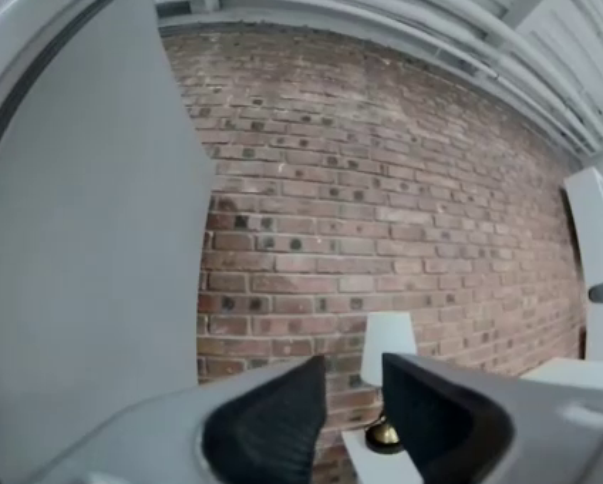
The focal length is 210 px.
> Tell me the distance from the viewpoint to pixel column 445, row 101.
about 85.2 cm
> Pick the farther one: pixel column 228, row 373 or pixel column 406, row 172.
pixel column 406, row 172
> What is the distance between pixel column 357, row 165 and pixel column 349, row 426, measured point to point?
about 84.5 cm
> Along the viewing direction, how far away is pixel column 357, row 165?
about 70.5 cm
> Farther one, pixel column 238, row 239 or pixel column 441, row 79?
pixel column 441, row 79
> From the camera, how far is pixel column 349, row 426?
about 50.8 cm
